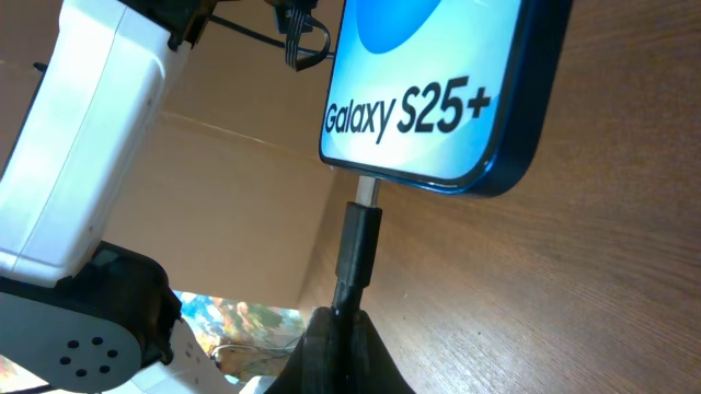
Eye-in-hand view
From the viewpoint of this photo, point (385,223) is 59.0 centimeters away.
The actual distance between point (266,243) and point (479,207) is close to 63.9 centimeters.
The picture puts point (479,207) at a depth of 38.9 centimeters.
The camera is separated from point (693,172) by 21.8 centimeters.
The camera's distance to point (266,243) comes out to 91.1 centimeters.
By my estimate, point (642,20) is 27.1 centimeters from the camera.
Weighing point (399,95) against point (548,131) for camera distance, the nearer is point (399,95).
